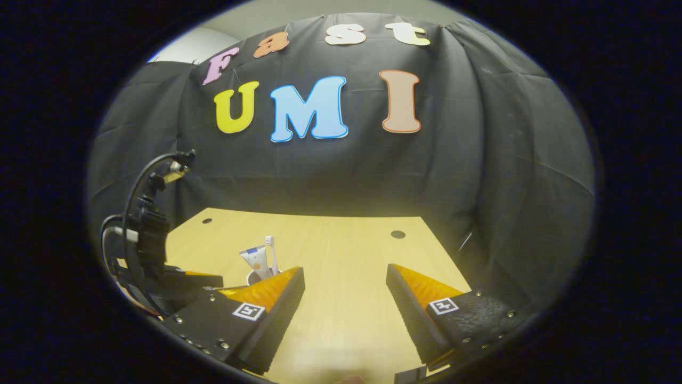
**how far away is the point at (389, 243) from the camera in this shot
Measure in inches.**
21.5 in

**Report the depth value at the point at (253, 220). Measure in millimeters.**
686 mm

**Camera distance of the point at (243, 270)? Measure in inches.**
15.1 in

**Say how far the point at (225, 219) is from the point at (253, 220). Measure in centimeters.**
15.3 cm

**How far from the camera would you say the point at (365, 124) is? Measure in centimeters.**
60.3 cm

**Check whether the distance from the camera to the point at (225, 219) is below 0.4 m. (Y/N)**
N

